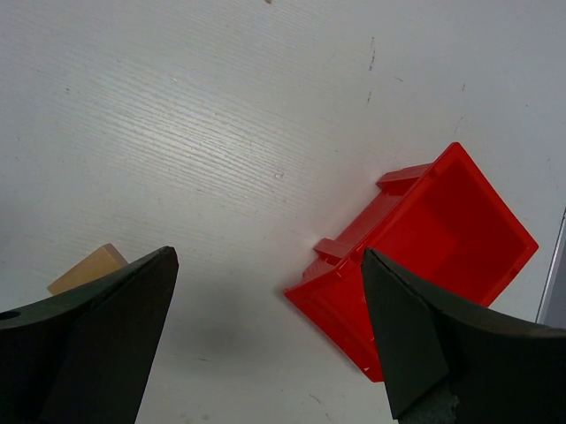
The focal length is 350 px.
| sideways alignment to the red bin at x=439, y=220 | Right 16.3 cm. |
| the red bin at x=439, y=220 depth (from camera) | 34.8 cm. |
